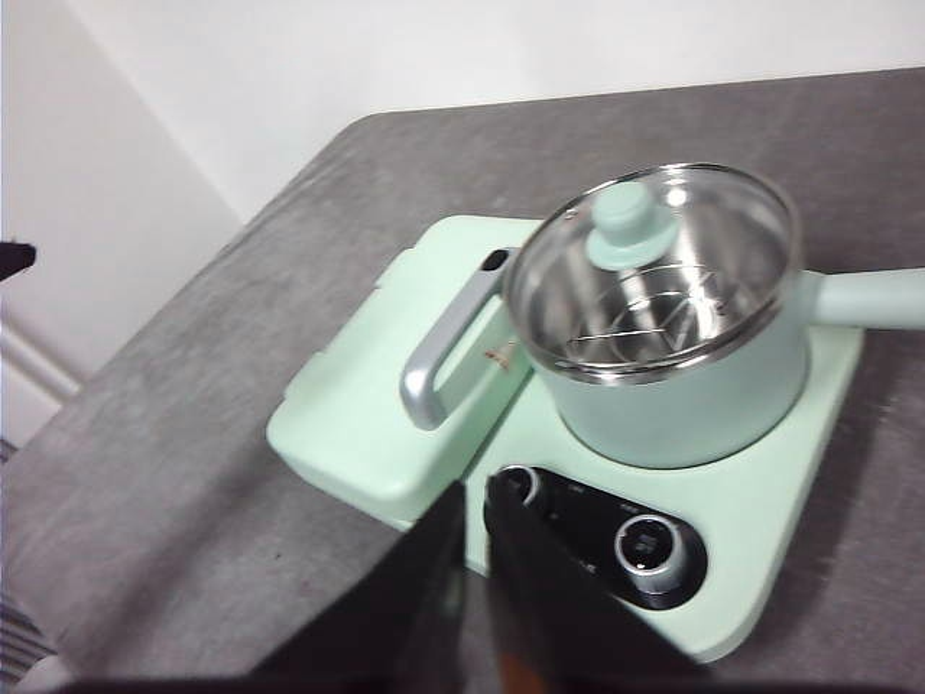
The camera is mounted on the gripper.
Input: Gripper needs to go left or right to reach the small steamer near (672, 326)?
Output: right
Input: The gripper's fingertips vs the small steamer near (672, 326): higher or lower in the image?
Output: lower
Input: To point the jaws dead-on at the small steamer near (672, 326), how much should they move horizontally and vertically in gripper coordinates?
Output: 11.7 cm right, then 5.7 cm down
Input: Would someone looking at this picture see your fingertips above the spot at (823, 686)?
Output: yes
